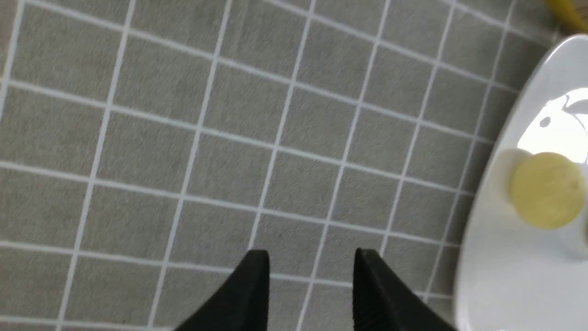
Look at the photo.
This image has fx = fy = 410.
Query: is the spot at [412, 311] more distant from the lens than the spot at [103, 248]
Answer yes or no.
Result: No
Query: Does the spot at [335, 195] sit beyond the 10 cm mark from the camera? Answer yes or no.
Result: Yes
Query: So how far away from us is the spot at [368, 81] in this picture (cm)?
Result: 27.5 cm
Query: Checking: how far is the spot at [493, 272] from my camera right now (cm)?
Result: 32.2 cm
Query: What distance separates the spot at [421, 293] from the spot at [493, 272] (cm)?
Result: 6.0 cm
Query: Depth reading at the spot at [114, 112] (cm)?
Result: 22.8 cm
